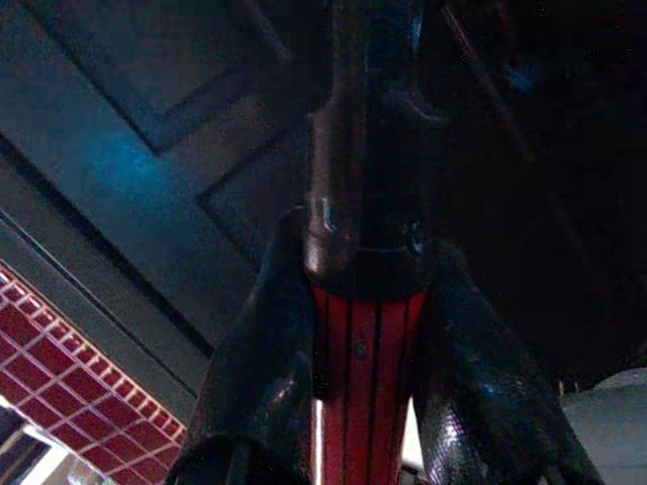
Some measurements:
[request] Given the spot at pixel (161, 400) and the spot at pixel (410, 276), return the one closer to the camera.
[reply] the spot at pixel (410, 276)
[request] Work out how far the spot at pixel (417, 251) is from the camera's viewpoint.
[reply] 63 millimetres
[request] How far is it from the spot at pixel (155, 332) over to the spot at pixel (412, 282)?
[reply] 533 millimetres
